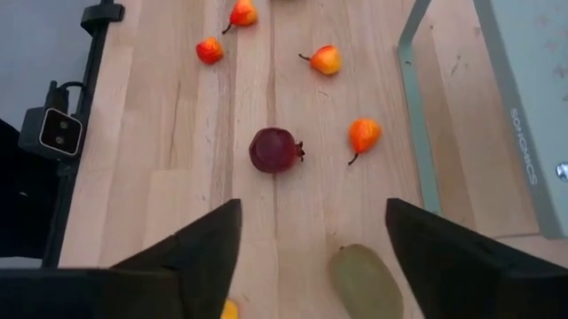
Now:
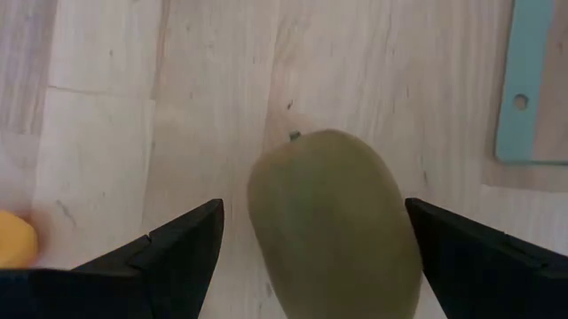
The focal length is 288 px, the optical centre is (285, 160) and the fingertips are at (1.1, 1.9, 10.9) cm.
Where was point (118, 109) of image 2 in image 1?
[263, 247]
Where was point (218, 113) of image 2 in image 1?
[305, 242]
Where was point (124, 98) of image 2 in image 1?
[265, 241]
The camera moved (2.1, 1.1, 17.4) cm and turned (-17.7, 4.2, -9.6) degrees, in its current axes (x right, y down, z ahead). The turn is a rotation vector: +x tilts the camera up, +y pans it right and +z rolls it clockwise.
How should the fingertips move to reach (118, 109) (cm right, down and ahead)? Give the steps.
Match in image 1: (263, 247)
Lens distortion: small
With the camera's turn undone = (263, 247) rotated by (17.7, -4.2, 9.6) degrees = (236, 150)
Disparity in x = 236 - 118 = 118 px
Pixels from centre = 236 - 285 = -49 px
Depth = (focal length * move right - pixels from centre * move ahead) / disparity = (288 * 2.1 - (-49) * 17.4) / 118 = (604.8 - (-852.6)) / 118 = 1457.4 / 118 = 12.4 cm
Right of the camera = (x - centre x) * depth / focal length = (118 - 285) * 12.4 / 288 = -7.2 cm
Down from the camera = (y - centre y) * depth / focal length = (109 - 160) * 12.4 / 288 = -2.2 cm
Offset = (right, down, depth) - fingertips = (-7.2, -2.2, 12.4) - (1.1, 1.9, 10.9) = (-8.3, -4.1, 1.5) cm
Between the fingers? no
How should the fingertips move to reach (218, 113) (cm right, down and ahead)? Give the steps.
Match in image 1: (305, 242)
Lens distortion: small
With the camera's turn undone = (305, 242) rotated by (17.7, -4.2, 9.6) degrees = (277, 152)
Disparity in x = 277 - 218 = 59 px
Pixels from centre = 277 - 285 = -8 px
Depth = (focal length * move right - pixels from centre * move ahead) / disparity = (288 * 2.1 - (-8) * 17.4) / 59 = (604.8 - (-139.2)) / 59 = 744 / 59 = 12.6 cm
Right of the camera = (x - centre x) * depth / focal length = (218 - 285) * 12.6 / 288 = -2.9 cm
Down from the camera = (y - centre y) * depth / focal length = (113 - 160) * 12.6 / 288 = -2.1 cm
Offset = (right, down, depth) - fingertips = (-2.9, -2.1, 12.6) - (1.1, 1.9, 10.9) = (-4.0, -4.0, 1.7) cm
Between the fingers? no
